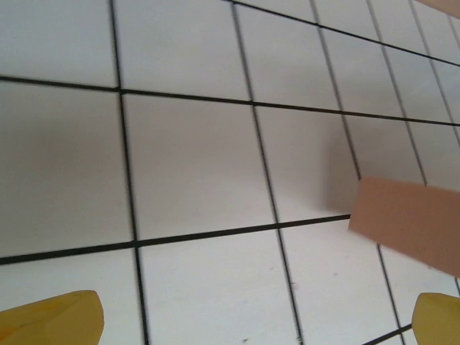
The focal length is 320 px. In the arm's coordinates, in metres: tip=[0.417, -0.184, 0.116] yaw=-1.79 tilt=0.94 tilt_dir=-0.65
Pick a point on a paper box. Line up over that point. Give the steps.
Paper box: at (434, 231)
Going straight down, the gripper lands at: (166, 309)
Error right in the picture ≈ 0.133 m
Error up in the picture ≈ 0.044 m
Picture right, in the arm's axes = (cos(yaw), sin(yaw)) = (cos(-1.79), sin(-1.79)) = (-0.217, -0.976)
Picture up, in the arm's axes = (-sin(yaw), cos(yaw)) = (0.976, -0.217)
Move = error right * picture right + error up * picture up = 0.133 * (-0.217, -0.976) + 0.044 * (0.976, -0.217) = (0.014, -0.139) m
Target = tip + move = (0.417, -0.184) + (0.014, -0.139) = (0.431, -0.323) m
Length of the move = sqrt(0.014^2 + (-0.139)^2) = 0.140 m
Lined up before moving (within 0.02 m)? 0.140 >= 0.02, so no
